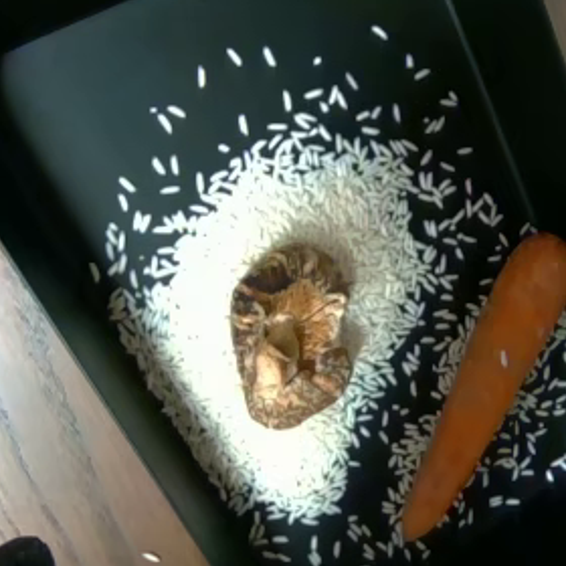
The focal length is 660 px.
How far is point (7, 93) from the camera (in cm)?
20.8
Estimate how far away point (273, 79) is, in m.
0.232
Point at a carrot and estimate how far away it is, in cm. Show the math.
Pixel: (522, 308)
Opposite edges: (408, 538), (557, 239)
Size in the image = sqrt((557 - 408)^2 + (538 - 239)^2) = 334 px
Actual size ≈ 13.4 cm
Distance = focal length * actual size / size in the image = 660 * 13.4 / 334 = 26.5 cm
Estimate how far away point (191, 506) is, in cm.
24.8
